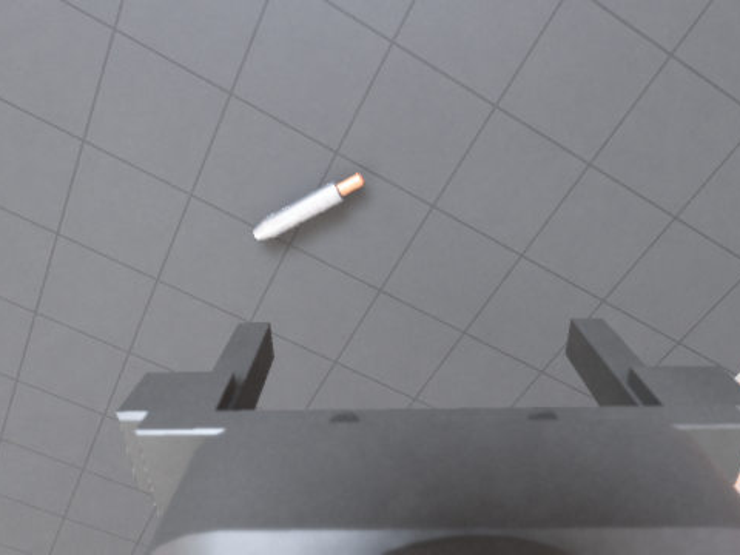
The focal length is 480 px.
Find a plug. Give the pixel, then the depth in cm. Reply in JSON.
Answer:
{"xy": [307, 208], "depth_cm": 19.6}

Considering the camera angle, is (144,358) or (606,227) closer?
(606,227)

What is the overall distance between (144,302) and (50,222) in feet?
0.17

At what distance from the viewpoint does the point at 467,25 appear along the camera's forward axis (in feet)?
0.57

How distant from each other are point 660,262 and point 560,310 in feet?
0.15

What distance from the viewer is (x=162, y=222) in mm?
211

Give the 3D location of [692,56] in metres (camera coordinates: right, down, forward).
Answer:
(0.120, -0.082, 0.175)

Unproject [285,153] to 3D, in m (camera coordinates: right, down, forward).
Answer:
(-0.034, -0.051, 0.196)

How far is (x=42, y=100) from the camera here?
0.19 m

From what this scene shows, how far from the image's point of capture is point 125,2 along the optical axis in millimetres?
175

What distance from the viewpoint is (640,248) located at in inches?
8.20

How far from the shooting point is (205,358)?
24.1 centimetres

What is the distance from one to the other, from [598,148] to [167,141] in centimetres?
17.4

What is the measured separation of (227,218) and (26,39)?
9.6 cm

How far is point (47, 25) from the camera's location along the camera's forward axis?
179 mm

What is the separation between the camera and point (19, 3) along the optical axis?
0.580ft
